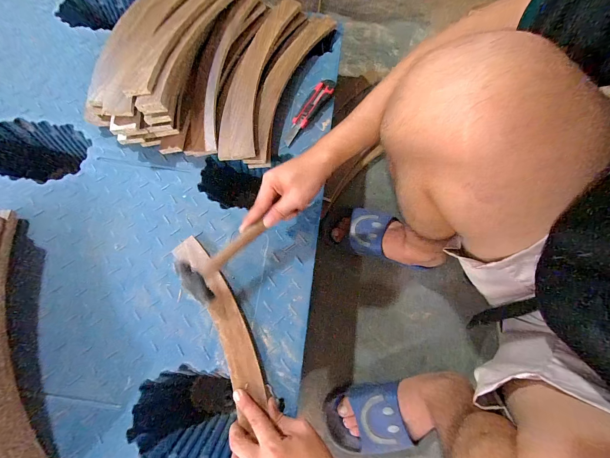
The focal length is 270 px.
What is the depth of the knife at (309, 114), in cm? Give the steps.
Opposite edges: (332, 80), (284, 143)
Actual span across the line of sight ~ 17.5 cm
Span in the image = sqrt((332 - 284)**2 + (143 - 80)**2) = 79 px
Depth = focal length * actual span / span in the image = 270 * 17.5 / 79 = 59.8 cm
